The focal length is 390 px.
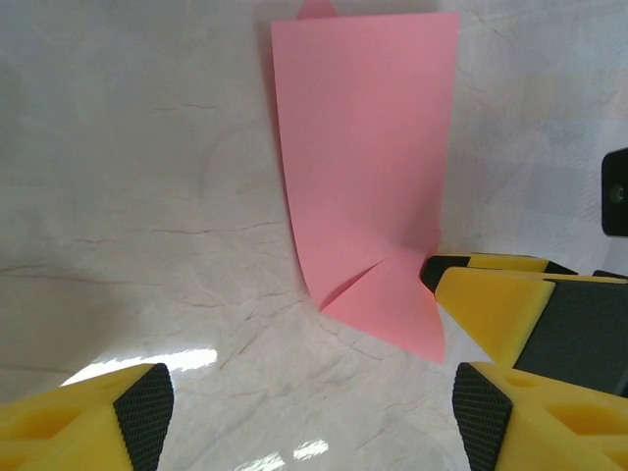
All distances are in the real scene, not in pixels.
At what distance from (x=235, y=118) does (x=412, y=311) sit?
144mm

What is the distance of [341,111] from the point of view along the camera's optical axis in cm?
13.8

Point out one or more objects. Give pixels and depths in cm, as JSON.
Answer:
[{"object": "pale marble-look tabletop", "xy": [147, 196], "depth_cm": 9.9}, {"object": "sheet", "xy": [368, 167], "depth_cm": 15.5}]

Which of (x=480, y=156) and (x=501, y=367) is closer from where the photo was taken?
(x=501, y=367)

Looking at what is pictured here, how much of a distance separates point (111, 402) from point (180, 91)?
0.073 m

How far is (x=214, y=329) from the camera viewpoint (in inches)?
4.81

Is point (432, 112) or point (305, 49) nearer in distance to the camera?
point (305, 49)

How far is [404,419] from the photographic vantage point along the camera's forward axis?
23.2 cm

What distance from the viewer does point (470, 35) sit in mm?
184

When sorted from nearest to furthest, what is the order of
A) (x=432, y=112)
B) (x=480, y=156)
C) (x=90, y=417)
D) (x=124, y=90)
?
(x=90, y=417) → (x=124, y=90) → (x=432, y=112) → (x=480, y=156)

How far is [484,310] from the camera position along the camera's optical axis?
0.457ft

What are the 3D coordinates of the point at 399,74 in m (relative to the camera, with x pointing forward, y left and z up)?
(0.155, -0.037, 0.066)

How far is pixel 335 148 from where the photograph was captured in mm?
140

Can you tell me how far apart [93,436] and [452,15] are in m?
0.197

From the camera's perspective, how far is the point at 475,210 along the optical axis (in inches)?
9.12

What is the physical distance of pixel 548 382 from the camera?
76 mm

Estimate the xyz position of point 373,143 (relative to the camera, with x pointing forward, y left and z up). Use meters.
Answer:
(0.154, -0.026, 0.037)

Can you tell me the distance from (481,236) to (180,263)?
20.1cm
